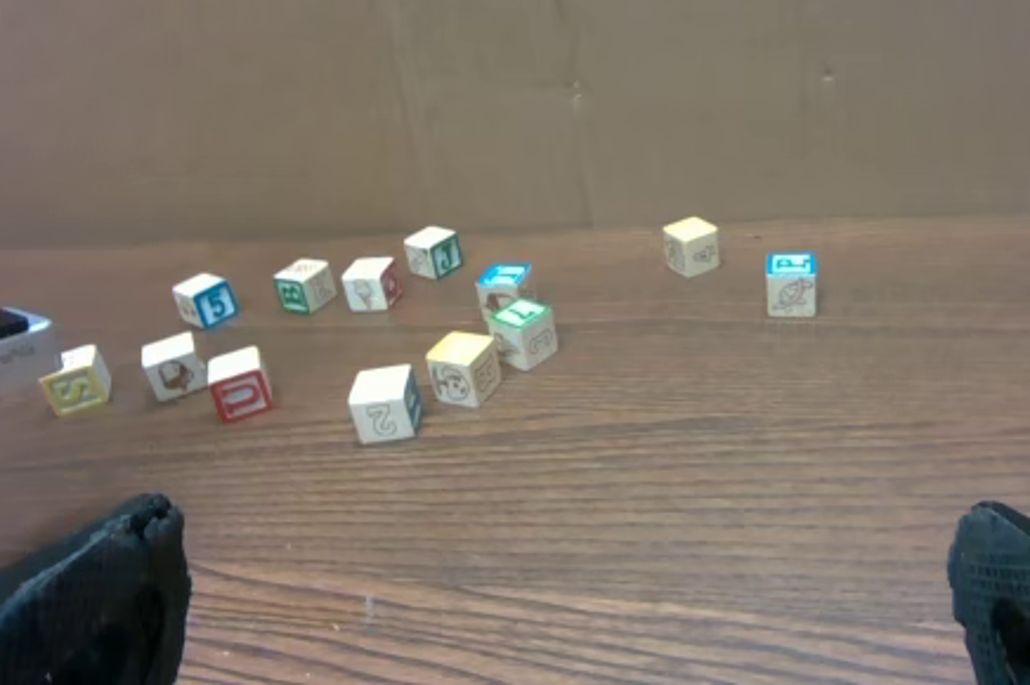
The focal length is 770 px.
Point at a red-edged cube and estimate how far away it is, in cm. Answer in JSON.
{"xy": [239, 376], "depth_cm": 45.4}
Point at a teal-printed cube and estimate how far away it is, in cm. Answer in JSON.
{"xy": [201, 296], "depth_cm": 57.2}
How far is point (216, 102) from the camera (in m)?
0.700
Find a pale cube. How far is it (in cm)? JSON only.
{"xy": [464, 355], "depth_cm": 43.9}
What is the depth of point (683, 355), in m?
0.464
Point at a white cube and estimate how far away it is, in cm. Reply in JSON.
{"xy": [386, 405], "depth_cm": 41.4}
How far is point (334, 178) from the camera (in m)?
0.704
